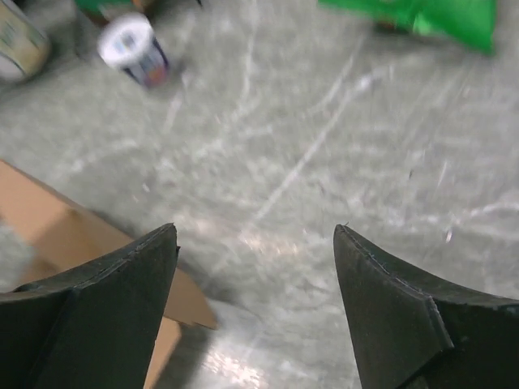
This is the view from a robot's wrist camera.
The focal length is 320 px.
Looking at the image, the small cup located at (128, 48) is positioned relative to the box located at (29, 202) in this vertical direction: up.
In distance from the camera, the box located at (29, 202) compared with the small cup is closer.
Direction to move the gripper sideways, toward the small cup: left.
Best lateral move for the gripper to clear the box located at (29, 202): right.
